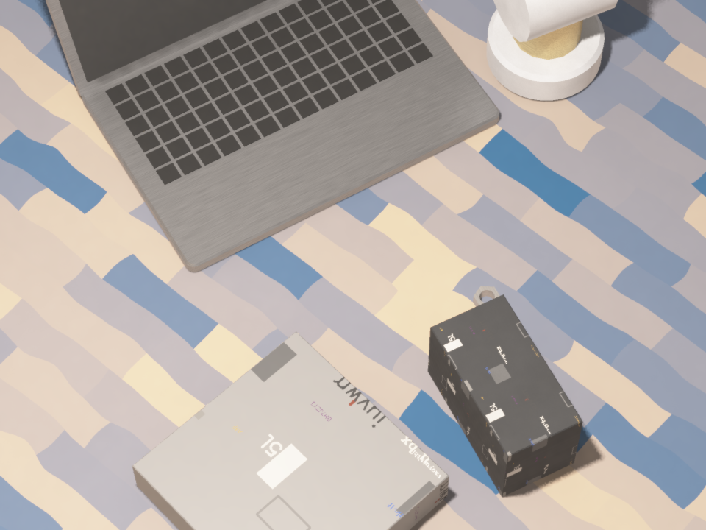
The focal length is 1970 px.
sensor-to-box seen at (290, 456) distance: 1.50 metres
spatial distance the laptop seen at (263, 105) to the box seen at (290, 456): 0.34 metres
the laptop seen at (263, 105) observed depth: 1.69 metres
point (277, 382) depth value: 1.53 metres
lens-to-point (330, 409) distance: 1.52 metres
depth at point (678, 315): 1.60 metres
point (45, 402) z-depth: 1.56 metres
